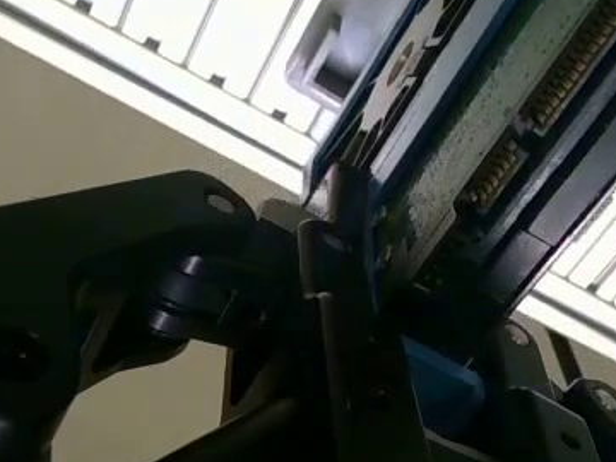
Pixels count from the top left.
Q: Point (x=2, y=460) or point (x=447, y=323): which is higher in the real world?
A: Point (x=2, y=460).
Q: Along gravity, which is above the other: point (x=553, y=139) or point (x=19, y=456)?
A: Point (x=19, y=456).
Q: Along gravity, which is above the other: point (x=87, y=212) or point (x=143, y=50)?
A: Point (x=87, y=212).
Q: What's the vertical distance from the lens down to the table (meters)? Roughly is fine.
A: Around 0.39 metres.
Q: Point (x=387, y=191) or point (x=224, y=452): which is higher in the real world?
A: Point (x=224, y=452).
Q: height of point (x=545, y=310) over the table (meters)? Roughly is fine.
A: Around 0.00 metres.
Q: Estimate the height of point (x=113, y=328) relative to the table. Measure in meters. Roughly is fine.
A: Around 0.31 metres.
